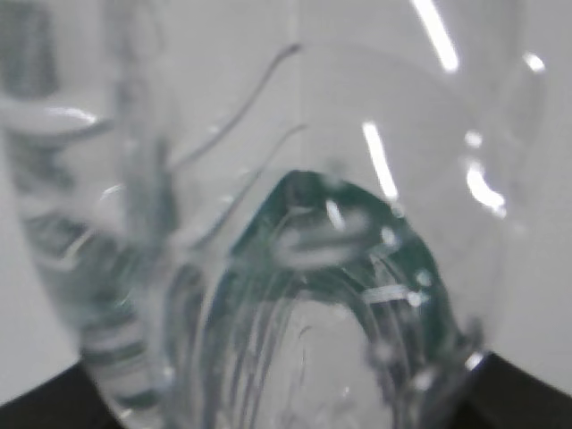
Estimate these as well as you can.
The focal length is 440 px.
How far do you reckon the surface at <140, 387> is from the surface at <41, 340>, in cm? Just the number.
32.1
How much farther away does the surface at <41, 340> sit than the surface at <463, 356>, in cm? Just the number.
25.8
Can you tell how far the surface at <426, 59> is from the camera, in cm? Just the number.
31.6
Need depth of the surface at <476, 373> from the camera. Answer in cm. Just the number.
7.3
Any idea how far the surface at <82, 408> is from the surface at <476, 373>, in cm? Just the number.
6.2
